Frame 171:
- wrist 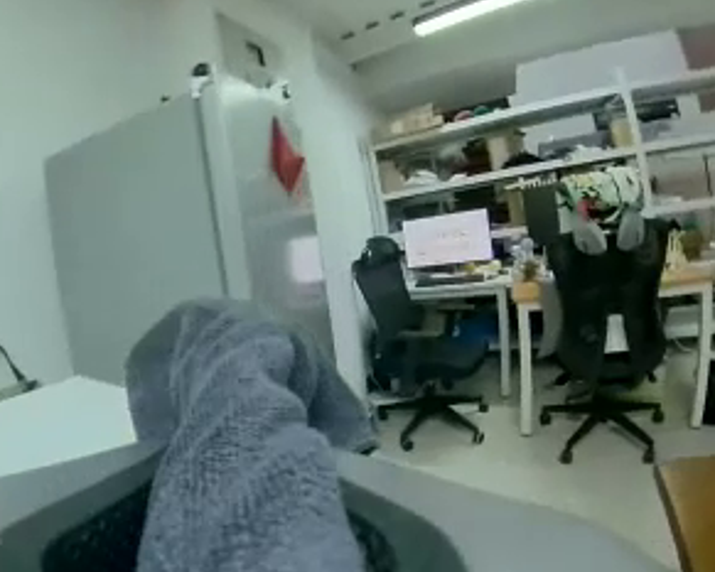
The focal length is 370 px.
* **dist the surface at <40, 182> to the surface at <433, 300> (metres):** 2.234
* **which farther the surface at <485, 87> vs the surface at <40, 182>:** surface at <485, 87>
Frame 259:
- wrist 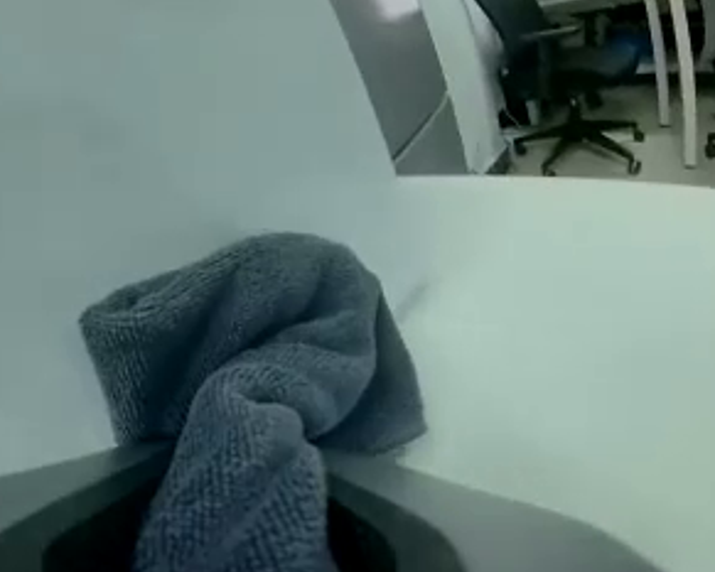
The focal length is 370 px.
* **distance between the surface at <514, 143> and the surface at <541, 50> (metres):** 0.611
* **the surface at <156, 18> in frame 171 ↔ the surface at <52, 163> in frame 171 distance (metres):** 0.917
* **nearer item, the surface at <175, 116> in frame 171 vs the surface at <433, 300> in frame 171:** surface at <175, 116> in frame 171
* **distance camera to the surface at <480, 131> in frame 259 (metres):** 1.683
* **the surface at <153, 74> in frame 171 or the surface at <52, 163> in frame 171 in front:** surface at <52, 163> in frame 171
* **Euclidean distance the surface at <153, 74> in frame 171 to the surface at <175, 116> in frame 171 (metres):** 0.819
